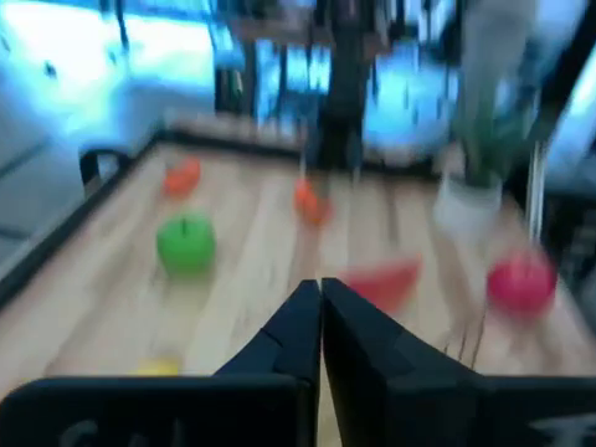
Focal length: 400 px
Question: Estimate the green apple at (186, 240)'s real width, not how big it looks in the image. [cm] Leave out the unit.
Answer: 7.3

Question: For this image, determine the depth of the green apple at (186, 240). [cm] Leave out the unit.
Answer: 50.8

